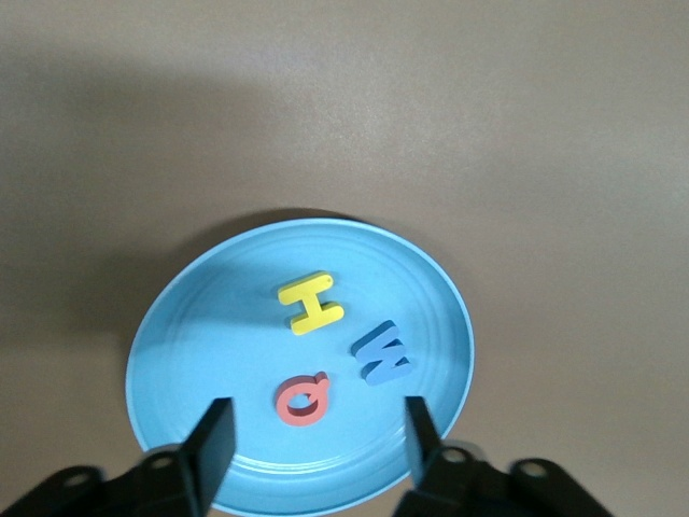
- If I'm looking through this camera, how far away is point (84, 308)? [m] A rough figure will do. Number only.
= 0.22
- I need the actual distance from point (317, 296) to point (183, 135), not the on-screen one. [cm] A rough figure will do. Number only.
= 11
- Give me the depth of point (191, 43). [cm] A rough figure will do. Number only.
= 19
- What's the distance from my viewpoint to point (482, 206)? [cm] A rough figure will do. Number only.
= 25
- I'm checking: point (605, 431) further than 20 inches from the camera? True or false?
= False
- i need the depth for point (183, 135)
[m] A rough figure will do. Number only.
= 0.21
